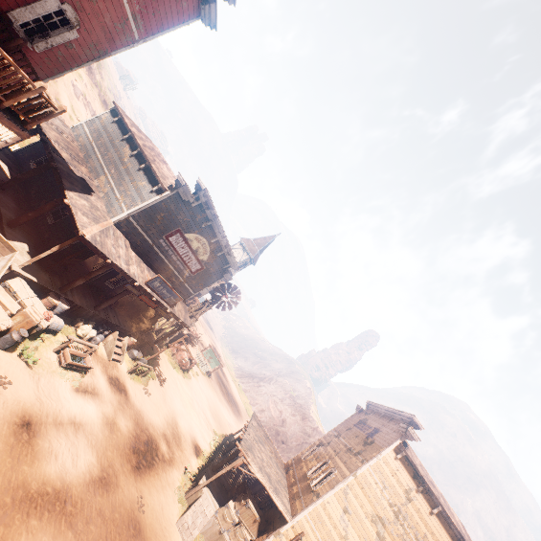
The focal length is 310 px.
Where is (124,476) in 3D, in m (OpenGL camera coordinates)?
(-5.87, -8.29, -12.34)

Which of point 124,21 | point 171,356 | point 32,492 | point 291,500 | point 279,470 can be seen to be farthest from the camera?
point 171,356

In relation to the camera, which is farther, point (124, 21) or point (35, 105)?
point (124, 21)

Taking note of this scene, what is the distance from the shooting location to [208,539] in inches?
604

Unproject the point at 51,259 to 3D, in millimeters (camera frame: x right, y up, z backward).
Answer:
(-9816, 467, -13775)

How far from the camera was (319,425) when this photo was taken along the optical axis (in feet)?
203

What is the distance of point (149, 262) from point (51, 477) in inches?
429

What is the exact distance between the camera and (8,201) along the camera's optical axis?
13.6 metres

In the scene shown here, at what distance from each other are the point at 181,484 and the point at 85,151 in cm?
1862

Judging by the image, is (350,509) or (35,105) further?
(350,509)

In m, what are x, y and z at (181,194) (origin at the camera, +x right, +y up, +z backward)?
(-4.39, 3.72, -15.12)

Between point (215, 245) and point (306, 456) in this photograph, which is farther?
point (306, 456)

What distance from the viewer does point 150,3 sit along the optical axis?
33.6 feet

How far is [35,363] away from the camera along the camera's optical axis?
1065 cm

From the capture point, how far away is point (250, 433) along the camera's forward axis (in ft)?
69.3

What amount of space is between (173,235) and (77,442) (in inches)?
408

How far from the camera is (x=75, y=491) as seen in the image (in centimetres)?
965

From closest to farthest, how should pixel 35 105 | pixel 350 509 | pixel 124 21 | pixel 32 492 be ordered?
1. pixel 35 105
2. pixel 32 492
3. pixel 124 21
4. pixel 350 509

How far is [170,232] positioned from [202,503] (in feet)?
46.3

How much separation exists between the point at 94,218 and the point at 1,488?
9294 millimetres

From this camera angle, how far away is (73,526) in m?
8.92

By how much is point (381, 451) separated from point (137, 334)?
15.9 metres

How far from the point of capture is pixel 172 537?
514 inches
